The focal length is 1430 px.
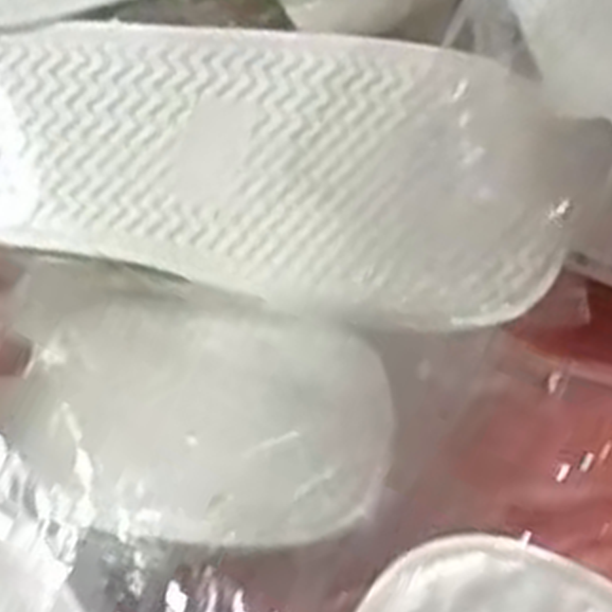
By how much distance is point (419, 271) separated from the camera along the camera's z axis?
0.56m

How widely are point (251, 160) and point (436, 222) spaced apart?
75mm

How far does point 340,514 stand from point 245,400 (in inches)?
2.29

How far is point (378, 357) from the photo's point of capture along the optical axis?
52.9cm

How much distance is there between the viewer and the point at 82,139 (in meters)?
0.55

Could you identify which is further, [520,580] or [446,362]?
[446,362]

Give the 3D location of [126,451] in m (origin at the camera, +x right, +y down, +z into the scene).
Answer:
(-0.067, 0.054, 0.523)

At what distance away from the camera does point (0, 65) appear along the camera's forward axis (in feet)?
1.83

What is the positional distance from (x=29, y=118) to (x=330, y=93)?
11.7 centimetres

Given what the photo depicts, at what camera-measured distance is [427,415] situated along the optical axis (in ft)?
1.73

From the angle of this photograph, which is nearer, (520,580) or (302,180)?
(520,580)

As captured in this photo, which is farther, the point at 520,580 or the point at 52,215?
the point at 52,215

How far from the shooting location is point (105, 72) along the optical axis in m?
0.56

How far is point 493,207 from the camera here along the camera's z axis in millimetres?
555

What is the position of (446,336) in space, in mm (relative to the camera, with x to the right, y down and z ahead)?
(51, 11, 529)

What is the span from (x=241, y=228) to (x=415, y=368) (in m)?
0.09

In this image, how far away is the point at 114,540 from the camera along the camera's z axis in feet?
1.58

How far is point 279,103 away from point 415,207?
6.7 cm

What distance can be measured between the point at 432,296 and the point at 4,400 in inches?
6.58

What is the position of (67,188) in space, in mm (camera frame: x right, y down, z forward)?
(-92, -45, 551)

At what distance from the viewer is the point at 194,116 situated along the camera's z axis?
55.7 cm
